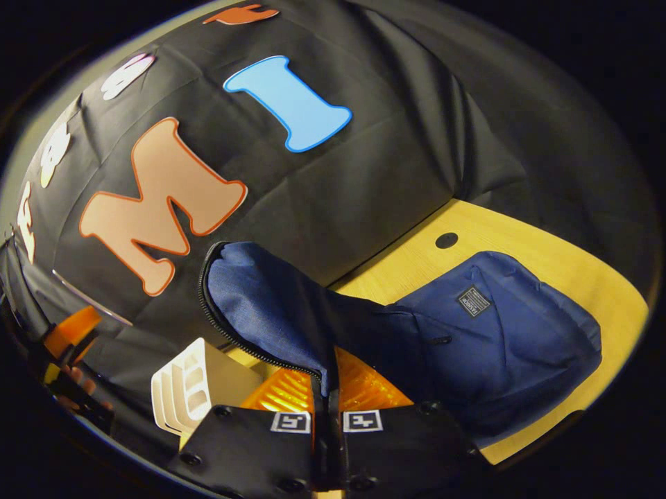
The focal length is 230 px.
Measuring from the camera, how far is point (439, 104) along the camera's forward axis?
0.409 meters

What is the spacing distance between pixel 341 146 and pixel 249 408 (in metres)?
0.484

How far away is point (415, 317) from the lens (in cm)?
28.3

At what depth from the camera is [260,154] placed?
38.9 centimetres

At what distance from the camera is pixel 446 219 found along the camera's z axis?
0.522 m

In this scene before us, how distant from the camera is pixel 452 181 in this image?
0.525 m

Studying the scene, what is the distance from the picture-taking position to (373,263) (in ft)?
1.806

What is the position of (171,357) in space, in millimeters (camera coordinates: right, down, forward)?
(-508, 383, 481)

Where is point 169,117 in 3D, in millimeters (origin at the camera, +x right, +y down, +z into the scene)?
(-341, -324, 290)

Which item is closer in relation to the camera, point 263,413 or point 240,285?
point 263,413

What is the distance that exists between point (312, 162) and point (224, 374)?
1.706ft

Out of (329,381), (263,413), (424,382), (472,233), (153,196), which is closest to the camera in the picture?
(263,413)

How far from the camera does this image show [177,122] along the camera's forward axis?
0.998ft

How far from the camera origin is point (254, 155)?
0.387 metres

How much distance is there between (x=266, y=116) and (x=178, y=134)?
19.1 cm

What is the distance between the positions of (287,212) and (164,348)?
594mm

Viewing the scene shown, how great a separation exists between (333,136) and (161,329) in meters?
0.715

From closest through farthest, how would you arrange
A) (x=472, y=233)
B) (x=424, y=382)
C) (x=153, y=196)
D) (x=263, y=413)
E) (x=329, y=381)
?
(x=263, y=413), (x=329, y=381), (x=424, y=382), (x=153, y=196), (x=472, y=233)

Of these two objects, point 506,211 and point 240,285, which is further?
point 506,211

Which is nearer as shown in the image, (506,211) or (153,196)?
(153,196)

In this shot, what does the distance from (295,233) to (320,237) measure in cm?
5.6

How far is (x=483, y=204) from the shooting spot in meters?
0.519

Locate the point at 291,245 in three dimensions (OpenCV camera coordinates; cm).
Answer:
(-9.0, -1.0, 47.7)
